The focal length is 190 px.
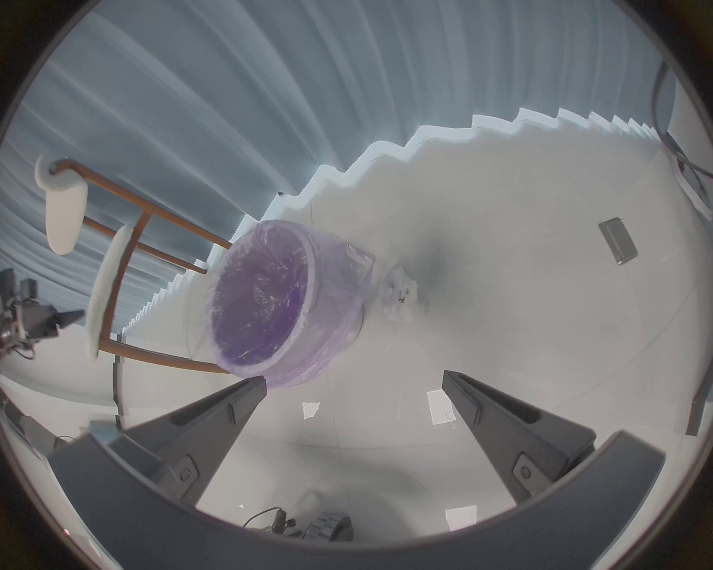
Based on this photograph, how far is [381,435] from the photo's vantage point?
328 mm

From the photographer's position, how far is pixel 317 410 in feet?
1.292

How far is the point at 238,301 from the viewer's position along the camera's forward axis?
12.27 inches

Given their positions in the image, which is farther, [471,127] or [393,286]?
[471,127]

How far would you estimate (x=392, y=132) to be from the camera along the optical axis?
49.1 cm

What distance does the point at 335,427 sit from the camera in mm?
366

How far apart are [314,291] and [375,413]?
307 millimetres

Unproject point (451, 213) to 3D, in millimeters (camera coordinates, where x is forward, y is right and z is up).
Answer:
(424, 235, 174)

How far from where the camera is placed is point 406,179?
0.508m

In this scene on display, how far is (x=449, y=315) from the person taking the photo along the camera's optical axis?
359 millimetres

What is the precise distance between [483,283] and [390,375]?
268 millimetres

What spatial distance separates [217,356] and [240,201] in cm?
56.2

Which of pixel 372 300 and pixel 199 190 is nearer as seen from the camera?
pixel 372 300

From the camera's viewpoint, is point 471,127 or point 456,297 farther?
point 471,127

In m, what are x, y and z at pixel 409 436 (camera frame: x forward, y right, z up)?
(0.308, 0.106, -0.296)

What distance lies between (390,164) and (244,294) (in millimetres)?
565

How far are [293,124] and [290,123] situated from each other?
1.1 cm

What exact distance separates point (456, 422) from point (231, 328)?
43.6 centimetres

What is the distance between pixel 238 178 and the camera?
0.532 m

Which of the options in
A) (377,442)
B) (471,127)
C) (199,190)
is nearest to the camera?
(377,442)

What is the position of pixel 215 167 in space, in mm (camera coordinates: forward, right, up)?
(453, -432, 363)

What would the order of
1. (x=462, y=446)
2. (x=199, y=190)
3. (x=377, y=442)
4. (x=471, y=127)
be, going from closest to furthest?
(x=462, y=446)
(x=377, y=442)
(x=471, y=127)
(x=199, y=190)

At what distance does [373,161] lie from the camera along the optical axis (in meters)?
0.589
